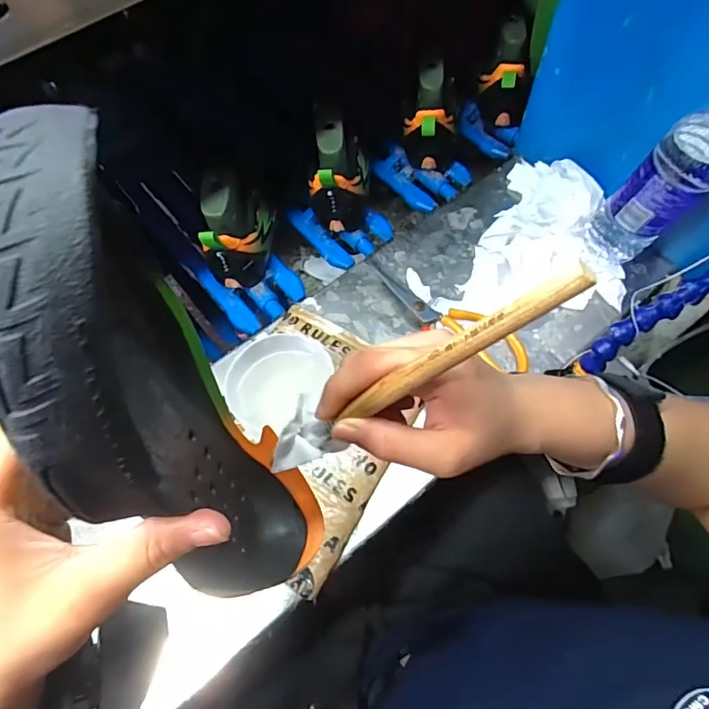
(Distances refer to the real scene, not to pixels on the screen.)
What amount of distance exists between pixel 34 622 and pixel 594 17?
611mm

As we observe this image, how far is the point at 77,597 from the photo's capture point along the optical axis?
0.552 feet

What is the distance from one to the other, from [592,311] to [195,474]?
477 millimetres

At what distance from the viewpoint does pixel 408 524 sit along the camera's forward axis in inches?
23.36

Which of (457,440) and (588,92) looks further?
(588,92)

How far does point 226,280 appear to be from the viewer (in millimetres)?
588

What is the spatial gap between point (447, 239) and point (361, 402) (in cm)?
41.4

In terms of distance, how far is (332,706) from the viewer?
44.7cm

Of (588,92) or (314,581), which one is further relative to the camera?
(588,92)

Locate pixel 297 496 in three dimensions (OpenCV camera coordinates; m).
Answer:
(-0.033, 0.083, 0.292)

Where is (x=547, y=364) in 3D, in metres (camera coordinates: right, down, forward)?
(0.204, 0.011, 0.527)

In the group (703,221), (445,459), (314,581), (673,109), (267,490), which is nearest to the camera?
(445,459)

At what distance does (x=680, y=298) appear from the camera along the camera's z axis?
1.445 ft

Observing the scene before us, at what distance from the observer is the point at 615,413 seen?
0.28m

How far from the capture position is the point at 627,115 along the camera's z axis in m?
0.51

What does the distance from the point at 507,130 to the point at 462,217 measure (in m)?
0.20

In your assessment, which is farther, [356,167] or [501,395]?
[356,167]

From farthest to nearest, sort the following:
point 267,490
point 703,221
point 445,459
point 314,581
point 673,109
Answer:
point 703,221 > point 673,109 > point 314,581 > point 267,490 > point 445,459

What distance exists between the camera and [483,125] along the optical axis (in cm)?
73.3

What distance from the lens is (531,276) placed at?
552 millimetres

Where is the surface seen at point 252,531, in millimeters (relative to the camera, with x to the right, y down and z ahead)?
(-56, 97, 274)

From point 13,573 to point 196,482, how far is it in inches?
2.90

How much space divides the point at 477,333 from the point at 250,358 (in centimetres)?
30.0
